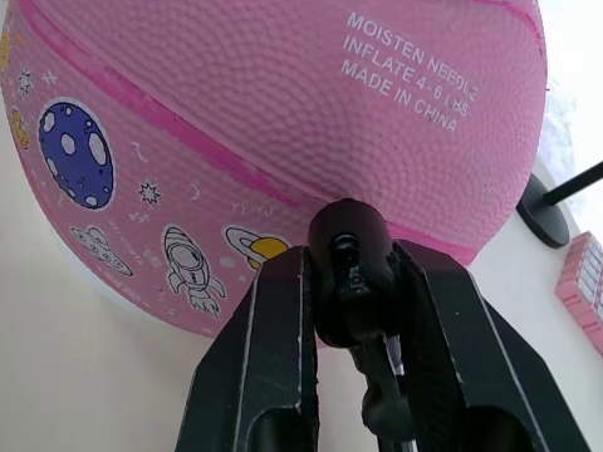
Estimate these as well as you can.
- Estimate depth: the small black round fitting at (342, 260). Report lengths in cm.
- ~8.7 centimetres
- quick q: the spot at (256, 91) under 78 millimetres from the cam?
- no
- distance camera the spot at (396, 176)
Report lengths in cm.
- ~11.2 centimetres
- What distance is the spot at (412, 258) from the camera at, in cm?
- ~8.5 centimetres
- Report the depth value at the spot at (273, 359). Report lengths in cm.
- ~6.5 centimetres
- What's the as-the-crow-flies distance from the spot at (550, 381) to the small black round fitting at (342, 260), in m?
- ~0.038 metres
